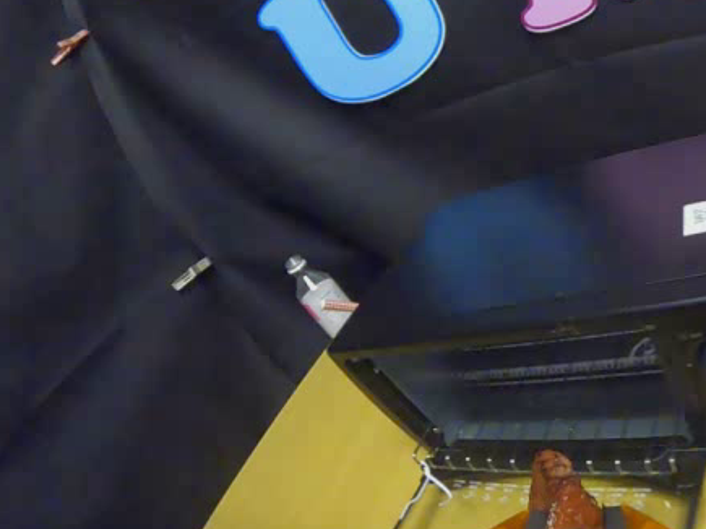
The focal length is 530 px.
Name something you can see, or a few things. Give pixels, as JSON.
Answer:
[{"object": "black toaster oven", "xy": [588, 343]}]

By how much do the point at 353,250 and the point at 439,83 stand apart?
1.432 ft

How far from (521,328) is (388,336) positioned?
0.117 m

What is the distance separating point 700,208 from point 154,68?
1103mm

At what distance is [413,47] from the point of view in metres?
0.786

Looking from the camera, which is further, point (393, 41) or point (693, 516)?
point (393, 41)

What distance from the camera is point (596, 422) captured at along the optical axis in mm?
371

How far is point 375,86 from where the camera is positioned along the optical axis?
0.858 m

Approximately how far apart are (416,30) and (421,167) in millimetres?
274

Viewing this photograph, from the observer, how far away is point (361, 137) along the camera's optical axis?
3.067ft

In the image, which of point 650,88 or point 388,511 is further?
point 650,88

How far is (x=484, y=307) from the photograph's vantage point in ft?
1.059

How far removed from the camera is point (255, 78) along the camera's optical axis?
3.172 ft

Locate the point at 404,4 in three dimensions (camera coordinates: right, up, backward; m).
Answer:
(0.039, 0.465, -0.749)

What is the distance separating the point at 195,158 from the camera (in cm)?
114.7

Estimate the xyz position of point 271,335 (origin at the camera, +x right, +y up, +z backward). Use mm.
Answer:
(-196, -179, -1229)

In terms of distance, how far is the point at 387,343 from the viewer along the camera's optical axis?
0.367 m

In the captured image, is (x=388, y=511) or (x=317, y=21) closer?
(x=388, y=511)
